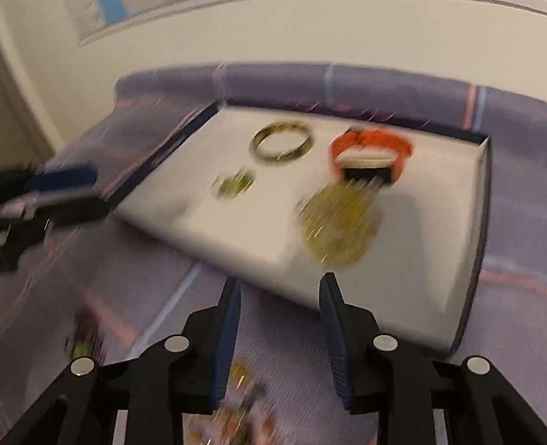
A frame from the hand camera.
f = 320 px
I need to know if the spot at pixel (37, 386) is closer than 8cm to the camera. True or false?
False

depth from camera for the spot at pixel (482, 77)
Around 0.245m.

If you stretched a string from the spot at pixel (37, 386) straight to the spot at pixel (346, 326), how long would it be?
It's about 0.261m.

